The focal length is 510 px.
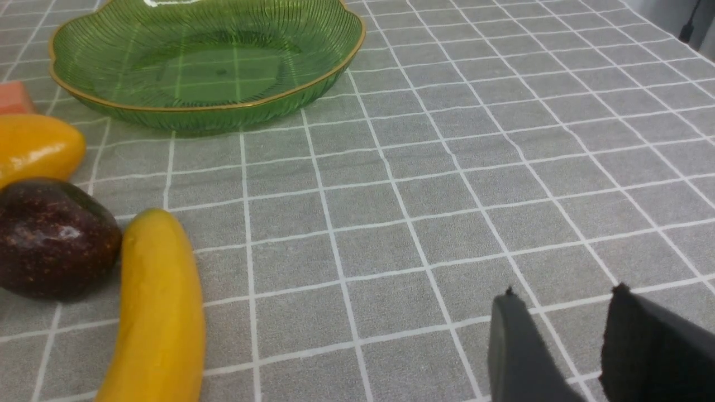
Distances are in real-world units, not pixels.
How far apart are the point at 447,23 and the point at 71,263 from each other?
429mm

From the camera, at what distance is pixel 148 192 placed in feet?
1.083

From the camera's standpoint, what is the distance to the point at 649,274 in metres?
0.284

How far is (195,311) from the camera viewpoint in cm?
22.9

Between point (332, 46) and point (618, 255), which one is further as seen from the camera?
point (332, 46)

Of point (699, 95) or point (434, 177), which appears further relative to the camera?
point (699, 95)

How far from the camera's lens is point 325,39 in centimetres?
47.5

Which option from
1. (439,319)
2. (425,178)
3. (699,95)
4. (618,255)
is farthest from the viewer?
(699,95)

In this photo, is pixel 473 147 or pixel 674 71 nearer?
pixel 473 147

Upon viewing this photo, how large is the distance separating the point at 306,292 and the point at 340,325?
28mm

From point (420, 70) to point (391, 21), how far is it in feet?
0.356

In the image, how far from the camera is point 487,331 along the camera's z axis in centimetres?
25.5

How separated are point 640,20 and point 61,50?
1.809 feet

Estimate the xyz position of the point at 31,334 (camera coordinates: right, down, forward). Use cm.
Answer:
(-16.6, 6.2, 25.1)

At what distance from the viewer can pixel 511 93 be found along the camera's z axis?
0.427 m

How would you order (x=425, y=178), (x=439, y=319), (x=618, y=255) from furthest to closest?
(x=425, y=178)
(x=618, y=255)
(x=439, y=319)

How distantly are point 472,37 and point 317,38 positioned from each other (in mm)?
155

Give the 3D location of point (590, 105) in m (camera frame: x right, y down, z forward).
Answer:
(0.181, -0.085, 0.415)

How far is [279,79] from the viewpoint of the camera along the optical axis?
1.435 feet

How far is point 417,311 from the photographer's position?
26.3cm

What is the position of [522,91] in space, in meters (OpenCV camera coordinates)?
(0.130, -0.100, 0.431)

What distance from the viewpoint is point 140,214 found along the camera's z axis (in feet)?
0.941

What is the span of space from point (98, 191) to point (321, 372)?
0.199 metres
